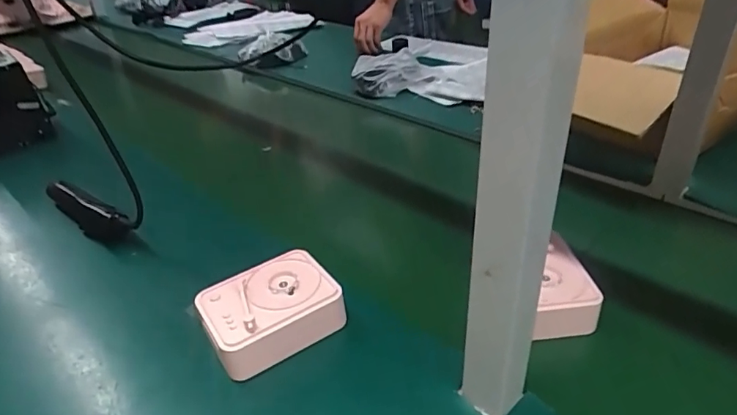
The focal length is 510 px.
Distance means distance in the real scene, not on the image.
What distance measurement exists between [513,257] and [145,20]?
1.590 metres

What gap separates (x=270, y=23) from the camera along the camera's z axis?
4.007ft

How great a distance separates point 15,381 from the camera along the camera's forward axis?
1130 millimetres

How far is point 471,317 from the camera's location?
0.387m

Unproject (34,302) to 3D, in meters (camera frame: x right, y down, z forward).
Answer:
(-0.689, 0.195, 1.050)

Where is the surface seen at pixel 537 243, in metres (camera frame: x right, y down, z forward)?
(0.114, 0.024, 0.343)

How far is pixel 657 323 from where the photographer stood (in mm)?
479

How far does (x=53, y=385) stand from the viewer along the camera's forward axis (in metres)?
1.137

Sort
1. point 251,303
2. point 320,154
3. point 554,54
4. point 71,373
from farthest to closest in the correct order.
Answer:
point 71,373 → point 320,154 → point 251,303 → point 554,54

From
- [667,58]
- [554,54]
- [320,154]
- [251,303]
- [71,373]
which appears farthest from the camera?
[71,373]

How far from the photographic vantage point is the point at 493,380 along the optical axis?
408 mm

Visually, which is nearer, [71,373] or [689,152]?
[689,152]

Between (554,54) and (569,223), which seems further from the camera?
(569,223)

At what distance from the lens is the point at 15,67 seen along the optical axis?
867 mm

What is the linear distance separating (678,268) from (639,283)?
242 millimetres

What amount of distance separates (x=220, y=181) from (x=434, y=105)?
47.9 centimetres

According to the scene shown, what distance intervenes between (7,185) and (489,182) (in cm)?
79.4

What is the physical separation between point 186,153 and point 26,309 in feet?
1.498

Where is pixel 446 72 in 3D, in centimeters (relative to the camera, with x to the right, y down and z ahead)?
(15.7, -27.1, 102.5)

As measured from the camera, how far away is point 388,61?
1022mm

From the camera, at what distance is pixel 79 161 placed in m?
0.898

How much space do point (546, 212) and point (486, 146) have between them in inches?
2.45

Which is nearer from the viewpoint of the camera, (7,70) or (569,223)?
(569,223)
